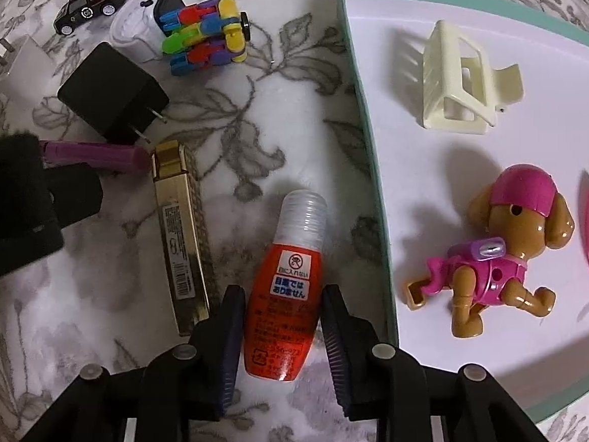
Q: Suppose the gold lighter stays put and the cream hair clip is blown toward it. Would the cream hair clip drift to the right in the photo? Format: JSON
A: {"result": "no"}
Q: Looking from the camera, on which side of the cream hair clip would you find the gold lighter, left or right? Format: JSON
A: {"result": "left"}
Q: Of left or right, which half of the picture contains the toy dog? Format: JSON
A: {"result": "right"}
Q: Excluding the object nearer the right edge of the view, which one remains, the red glue bottle located at <283, 302> or the toy dog? Format: JSON
A: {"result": "the red glue bottle"}
